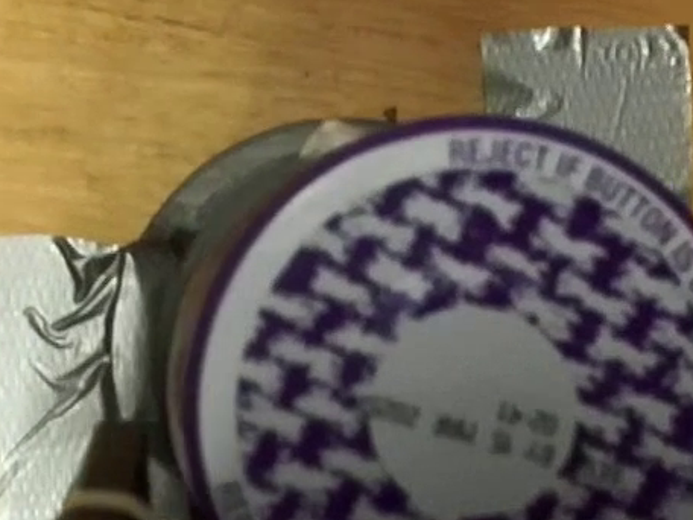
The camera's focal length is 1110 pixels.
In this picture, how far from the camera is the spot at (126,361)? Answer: 25.6cm
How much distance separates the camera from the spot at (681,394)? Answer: 12.8cm
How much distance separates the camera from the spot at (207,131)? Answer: 26.1cm
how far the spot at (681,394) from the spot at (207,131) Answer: 15.6cm
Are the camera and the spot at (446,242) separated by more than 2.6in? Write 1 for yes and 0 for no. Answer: 1
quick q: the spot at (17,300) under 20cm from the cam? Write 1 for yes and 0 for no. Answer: 0
